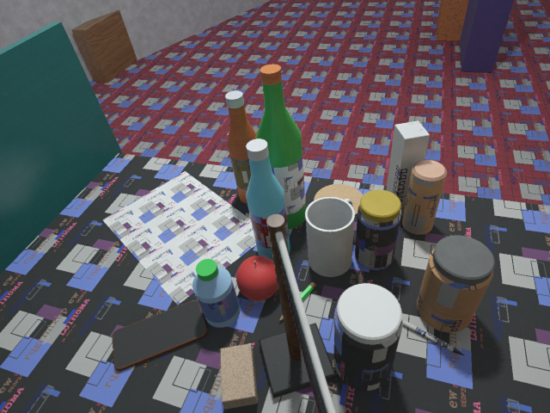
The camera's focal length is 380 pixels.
Seen from the camera, the pen near column 430, row 337 lies at a depth of 53.9 cm.
Seen from the camera, the box near column 406, row 157 lies at a depth of 62.1 cm.
Seen from the camera, the jar near column 377, row 229 lies at a depth of 56.4 cm.
Seen from the camera, the mug near column 331, row 243 lies at a depth of 58.0 cm.
Seen from the camera, the point at column 274, row 299 lies at a depth of 61.9 cm.
Seen from the camera, the point at column 302, row 106 lies at a depth of 226.2 cm.
